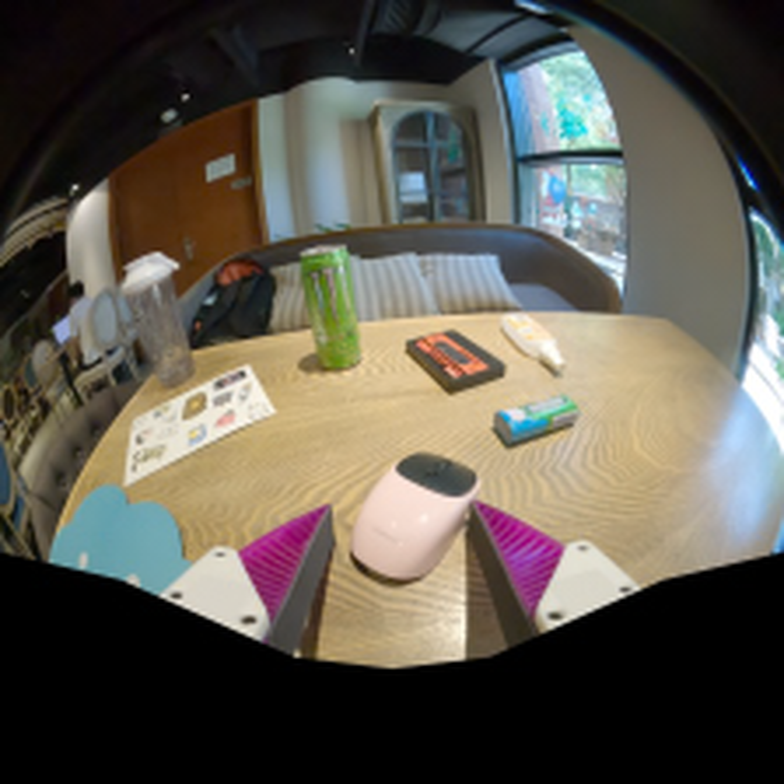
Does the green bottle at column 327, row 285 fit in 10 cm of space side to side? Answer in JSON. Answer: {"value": true}
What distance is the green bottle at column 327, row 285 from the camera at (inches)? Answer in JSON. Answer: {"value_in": 13}
